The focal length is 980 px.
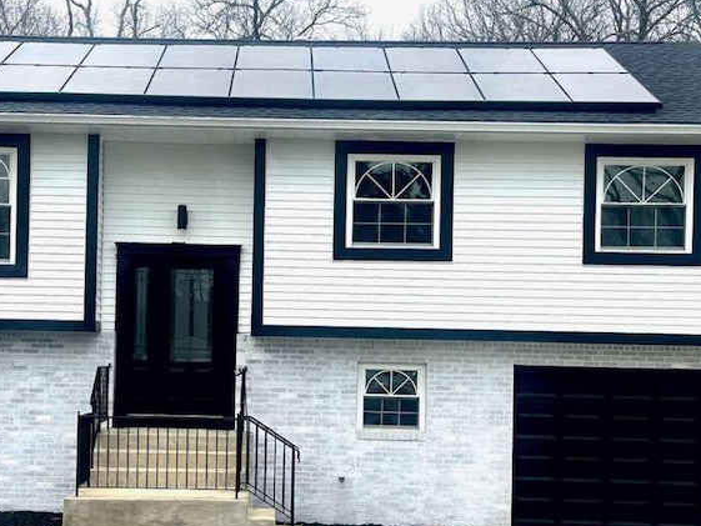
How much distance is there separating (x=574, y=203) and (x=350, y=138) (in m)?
2.56

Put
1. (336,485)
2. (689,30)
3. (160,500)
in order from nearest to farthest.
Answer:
1. (160,500)
2. (336,485)
3. (689,30)

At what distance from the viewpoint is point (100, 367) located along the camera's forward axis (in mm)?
10708

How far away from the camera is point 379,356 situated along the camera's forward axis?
36.4 ft

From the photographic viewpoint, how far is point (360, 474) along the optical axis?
35.9 ft

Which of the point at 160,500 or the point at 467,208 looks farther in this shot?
the point at 467,208

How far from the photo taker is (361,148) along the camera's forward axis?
1111cm

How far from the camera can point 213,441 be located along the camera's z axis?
1077cm

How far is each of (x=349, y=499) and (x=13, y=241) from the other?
4.70 m

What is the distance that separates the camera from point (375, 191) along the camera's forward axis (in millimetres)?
11166

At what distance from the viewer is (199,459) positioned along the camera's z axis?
413 inches

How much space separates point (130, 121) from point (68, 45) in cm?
374

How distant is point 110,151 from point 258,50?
11.5 ft

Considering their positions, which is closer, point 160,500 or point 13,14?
point 160,500

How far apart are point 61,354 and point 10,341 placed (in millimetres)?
585

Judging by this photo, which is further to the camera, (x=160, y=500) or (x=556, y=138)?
(x=556, y=138)

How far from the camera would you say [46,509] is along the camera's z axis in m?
10.6

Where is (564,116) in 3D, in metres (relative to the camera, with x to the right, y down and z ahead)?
(2.34, -1.60, 11.30)

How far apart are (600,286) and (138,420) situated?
532cm

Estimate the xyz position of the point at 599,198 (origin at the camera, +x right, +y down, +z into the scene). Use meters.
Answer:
(2.72, -0.70, 11.26)

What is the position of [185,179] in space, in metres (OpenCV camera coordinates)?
(-1.91, -0.97, 11.39)

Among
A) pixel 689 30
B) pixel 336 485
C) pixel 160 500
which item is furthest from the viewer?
pixel 689 30

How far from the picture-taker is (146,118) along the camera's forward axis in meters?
10.6
